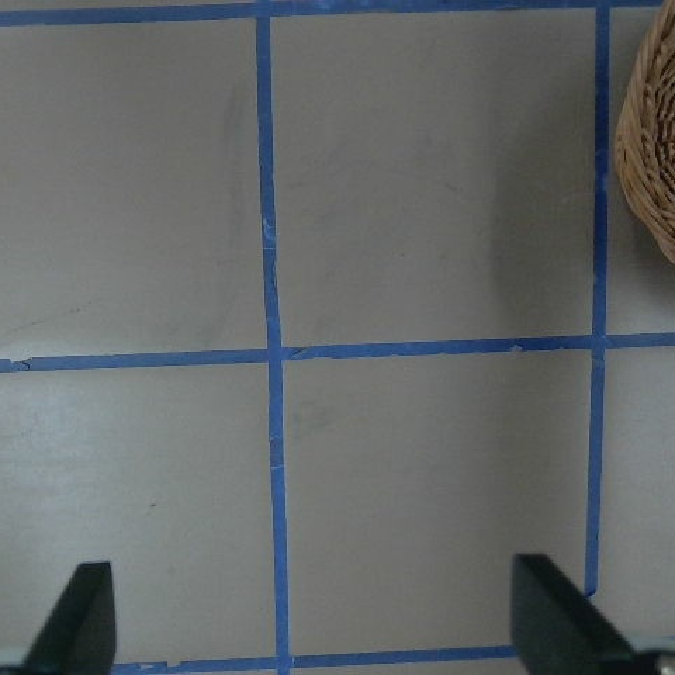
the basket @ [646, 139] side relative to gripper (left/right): Right
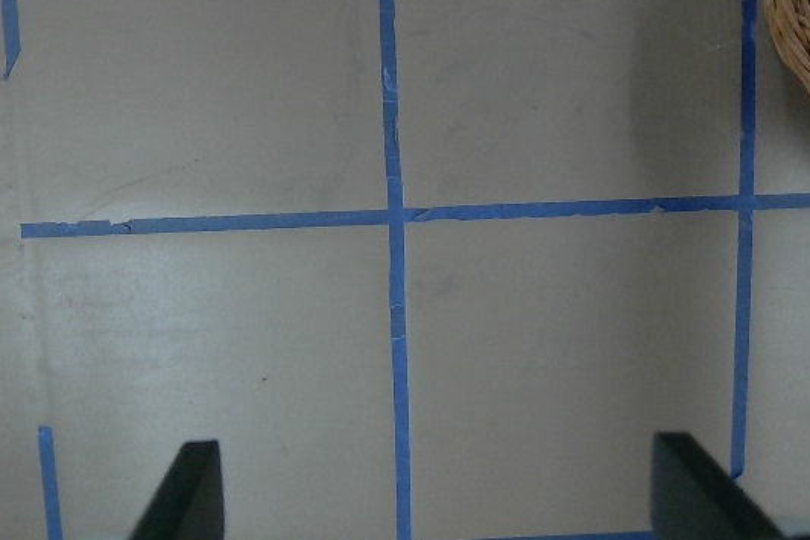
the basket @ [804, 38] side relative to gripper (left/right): Right
